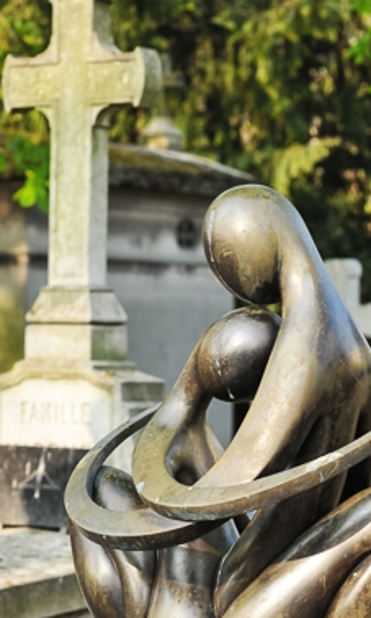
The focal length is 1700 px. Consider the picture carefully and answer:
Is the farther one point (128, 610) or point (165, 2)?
point (165, 2)

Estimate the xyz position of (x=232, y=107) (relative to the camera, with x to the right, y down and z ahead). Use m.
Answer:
(0.40, -1.70, 14.35)

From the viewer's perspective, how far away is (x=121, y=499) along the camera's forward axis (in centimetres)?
466

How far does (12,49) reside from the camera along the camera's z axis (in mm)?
13122

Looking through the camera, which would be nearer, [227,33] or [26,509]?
[26,509]

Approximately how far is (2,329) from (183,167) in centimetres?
161

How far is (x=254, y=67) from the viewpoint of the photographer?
13919mm

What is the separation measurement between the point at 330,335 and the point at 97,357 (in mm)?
4224

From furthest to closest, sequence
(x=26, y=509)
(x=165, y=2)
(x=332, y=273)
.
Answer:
1. (x=165, y=2)
2. (x=332, y=273)
3. (x=26, y=509)

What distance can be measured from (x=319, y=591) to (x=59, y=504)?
152 inches

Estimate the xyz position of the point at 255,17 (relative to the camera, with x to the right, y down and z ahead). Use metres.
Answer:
(0.56, -2.33, 13.55)

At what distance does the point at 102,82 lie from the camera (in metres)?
8.77

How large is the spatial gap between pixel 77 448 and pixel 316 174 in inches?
268

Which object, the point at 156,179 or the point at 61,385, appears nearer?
the point at 61,385

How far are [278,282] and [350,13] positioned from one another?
31.5 feet

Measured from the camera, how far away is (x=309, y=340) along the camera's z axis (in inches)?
170

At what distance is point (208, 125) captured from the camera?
1452cm

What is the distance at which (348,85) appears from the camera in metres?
14.3

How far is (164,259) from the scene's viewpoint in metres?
11.4

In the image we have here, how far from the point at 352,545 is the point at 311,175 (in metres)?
10.1

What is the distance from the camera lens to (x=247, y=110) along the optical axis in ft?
46.9

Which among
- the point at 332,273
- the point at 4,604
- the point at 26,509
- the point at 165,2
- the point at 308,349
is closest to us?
the point at 308,349

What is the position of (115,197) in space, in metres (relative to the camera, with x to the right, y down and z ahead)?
(-0.46, -0.73, 11.01)
